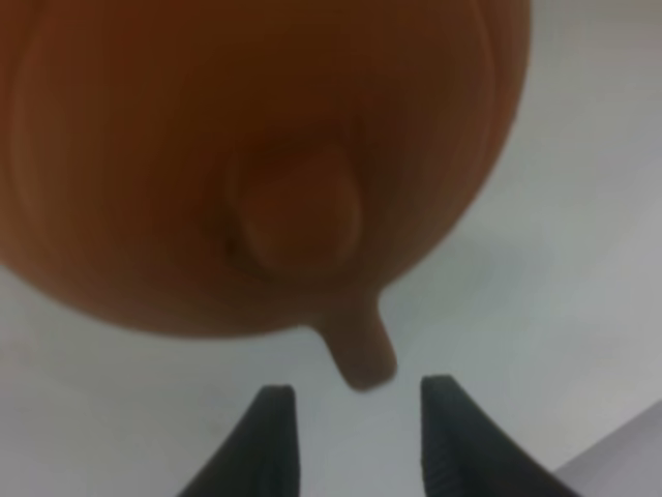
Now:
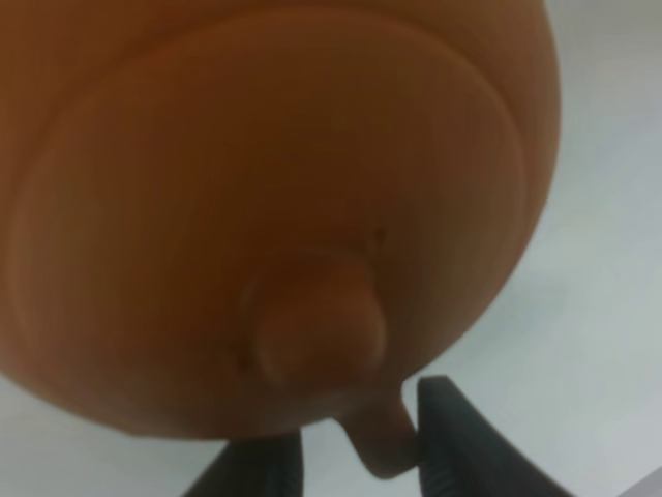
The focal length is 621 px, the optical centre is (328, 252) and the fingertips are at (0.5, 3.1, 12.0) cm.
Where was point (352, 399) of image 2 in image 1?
[331, 299]
